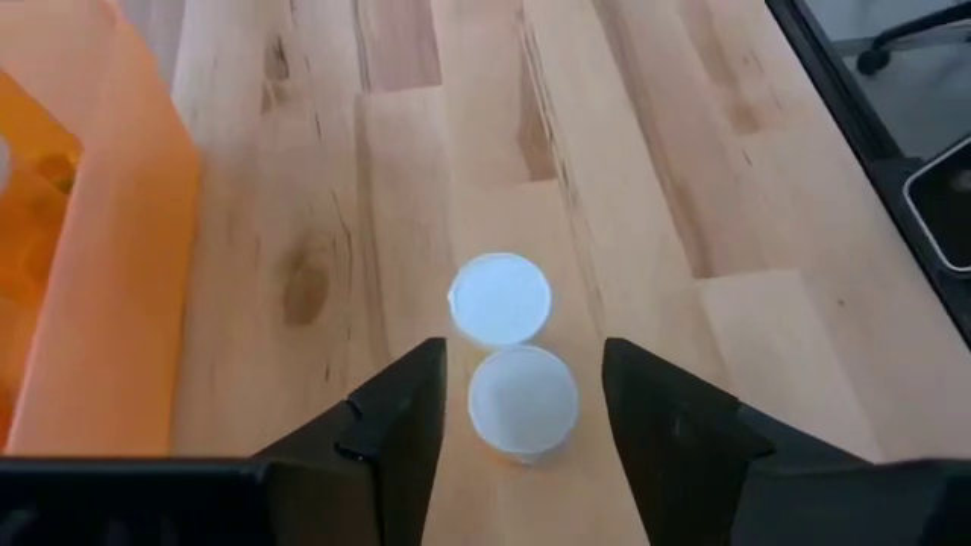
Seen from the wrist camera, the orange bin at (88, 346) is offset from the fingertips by twelve centimetres to the left.
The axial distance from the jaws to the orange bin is two centimetres.
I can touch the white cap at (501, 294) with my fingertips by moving one centimetre to the left, one centimetre up and two centimetres forward.
